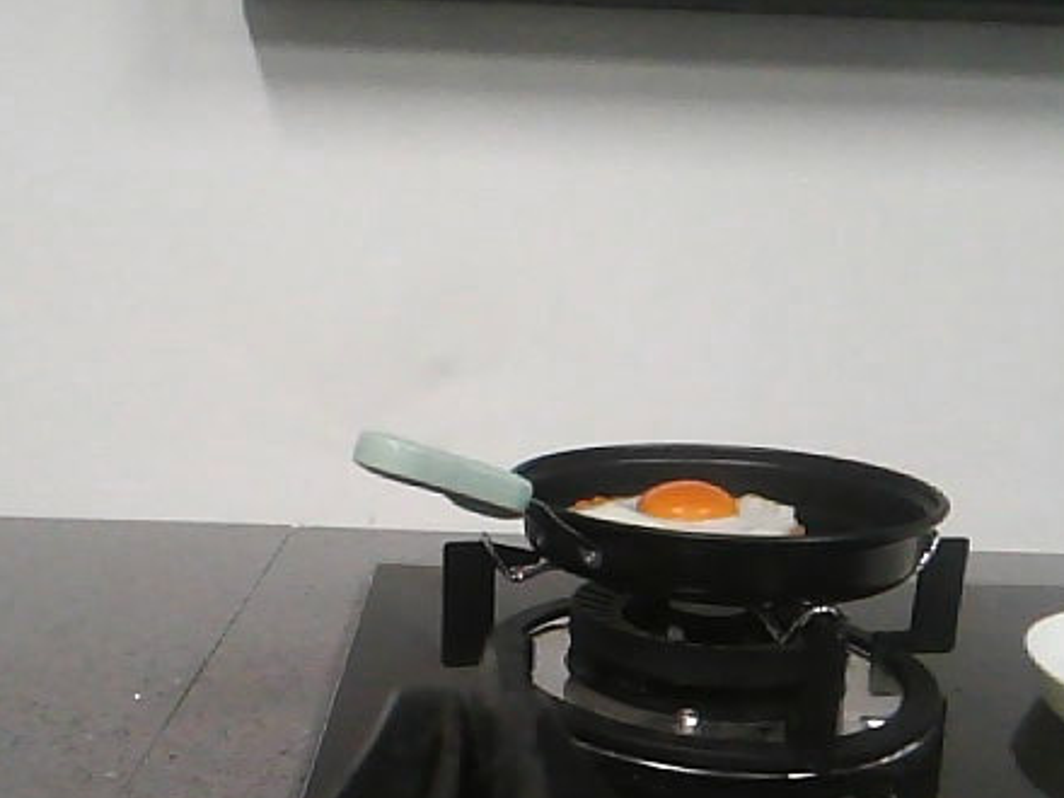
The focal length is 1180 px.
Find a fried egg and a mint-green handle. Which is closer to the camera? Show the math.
Fried egg: pixel (680, 506), depth ≈ 48.0 cm
Mint-green handle: pixel (482, 484), depth ≈ 38.4 cm
Compare the depths: 38.4 < 48.0
Closer: mint-green handle
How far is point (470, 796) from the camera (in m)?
0.109
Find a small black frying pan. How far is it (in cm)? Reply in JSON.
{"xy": [857, 567], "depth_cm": 39.5}
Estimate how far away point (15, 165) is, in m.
0.705
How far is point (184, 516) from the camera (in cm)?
76.1
